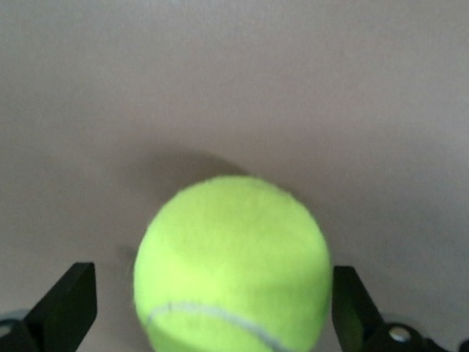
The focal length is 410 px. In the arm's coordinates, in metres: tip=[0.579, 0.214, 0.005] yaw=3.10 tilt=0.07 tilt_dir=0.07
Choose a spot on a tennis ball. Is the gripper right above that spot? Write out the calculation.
Tennis ball: at (232, 274)
Going straight down, the gripper lands at: (217, 274)
Offset right in the image ≈ 0.010 m
Offset up in the image ≈ 0.020 m
Image right, in the arm's axes = (cos(yaw), sin(yaw)) = (cos(3.10), sin(3.10)) = (-0.999, 0.042)
Image up, in the arm's axes = (-sin(yaw), cos(yaw)) = (-0.042, -0.999)
Move = offset right * image right + offset up * image up = 0.010 * (-0.999, 0.042) + 0.020 * (-0.042, -0.999) = (-0.011, -0.020) m
Target = tip + move = (0.579, 0.214) + (-0.011, -0.020) = (0.568, 0.194) m
Length of the move = sqrt((-0.011)^2 + (-0.020)^2) = 0.023 m
Lined up (within 0.02 m)? 0.023 >= 0.02, so no
